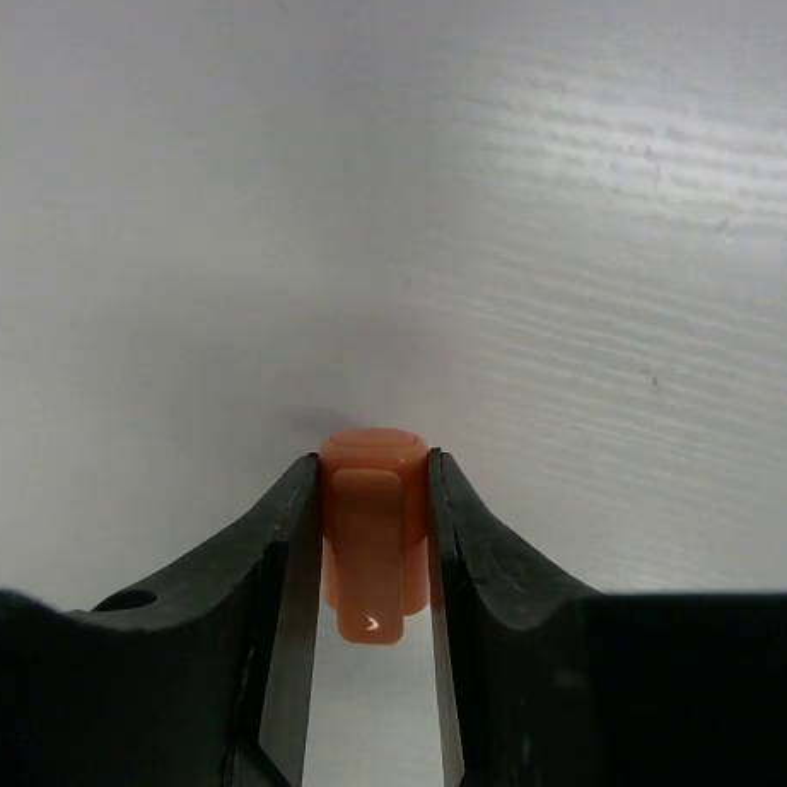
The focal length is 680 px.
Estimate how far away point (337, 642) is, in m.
0.201
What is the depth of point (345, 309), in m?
0.182
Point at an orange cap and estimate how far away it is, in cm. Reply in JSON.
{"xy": [373, 466], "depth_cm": 13.4}
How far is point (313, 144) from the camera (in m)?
0.175
